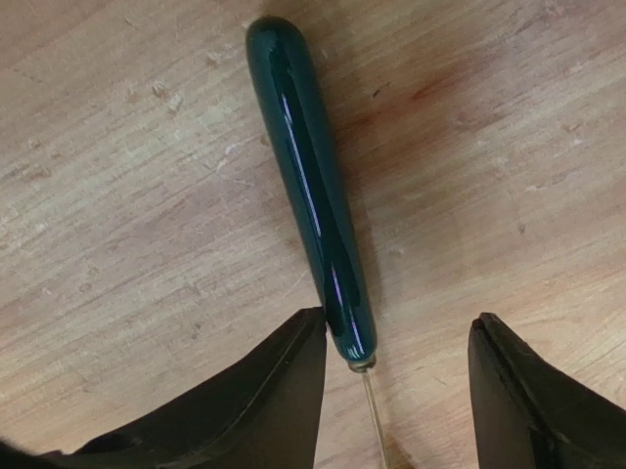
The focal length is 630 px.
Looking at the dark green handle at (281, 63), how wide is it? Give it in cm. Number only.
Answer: 1.2
